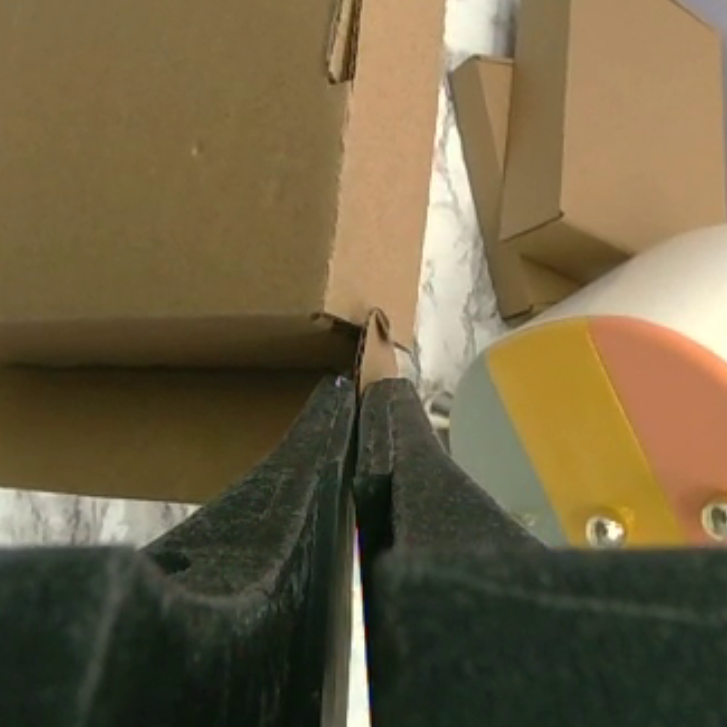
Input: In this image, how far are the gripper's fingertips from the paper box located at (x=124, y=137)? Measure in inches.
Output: 2.8
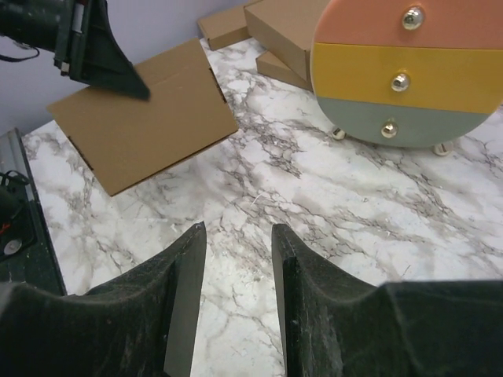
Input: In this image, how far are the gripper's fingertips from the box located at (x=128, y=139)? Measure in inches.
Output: 11.7
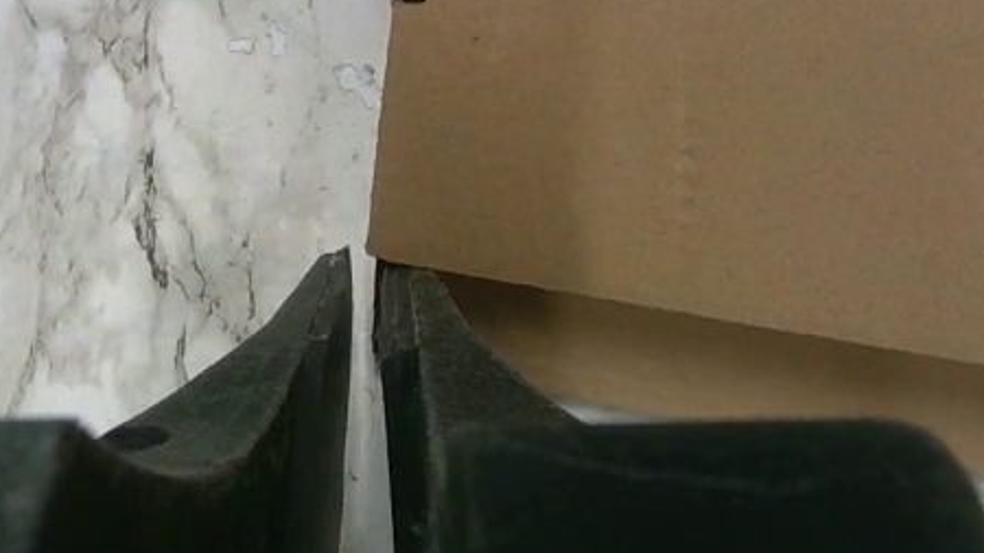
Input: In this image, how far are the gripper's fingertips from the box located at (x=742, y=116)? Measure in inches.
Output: 2.6
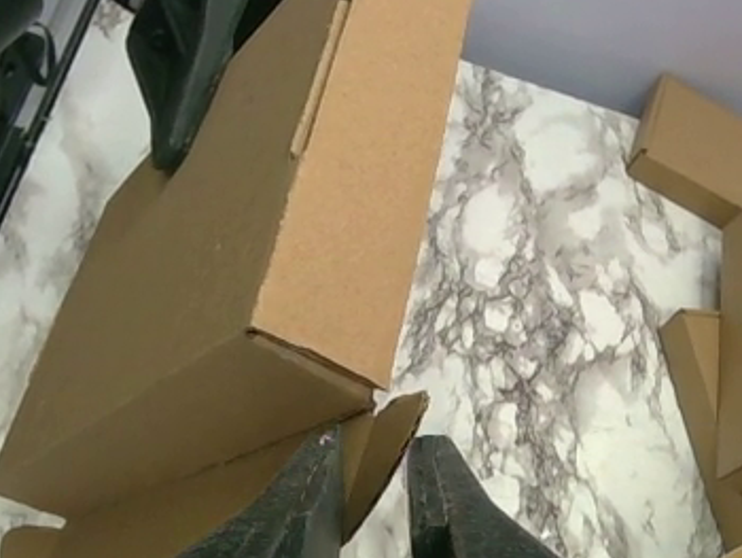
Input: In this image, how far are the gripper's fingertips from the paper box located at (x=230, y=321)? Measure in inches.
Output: 1.4
